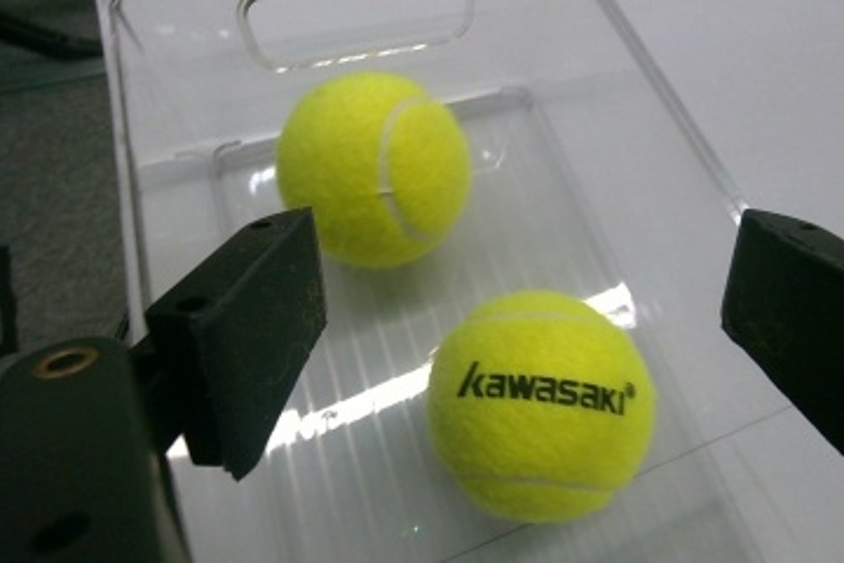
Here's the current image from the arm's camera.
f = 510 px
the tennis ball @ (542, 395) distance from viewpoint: 13 cm
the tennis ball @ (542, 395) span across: 6 cm
